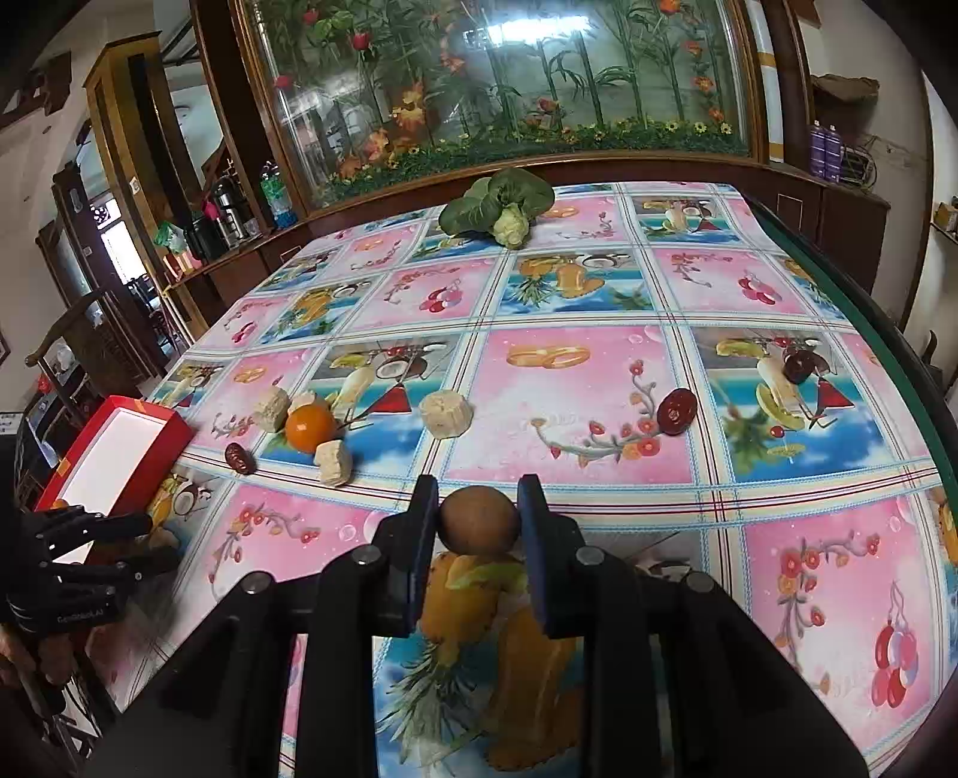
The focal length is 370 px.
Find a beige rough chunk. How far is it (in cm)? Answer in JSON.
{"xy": [447, 414], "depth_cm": 19.2}
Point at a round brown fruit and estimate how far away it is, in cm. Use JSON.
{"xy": [477, 517], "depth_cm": 10.3}
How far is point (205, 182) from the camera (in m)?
1.449
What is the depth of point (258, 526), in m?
0.178
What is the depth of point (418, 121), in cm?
101.4
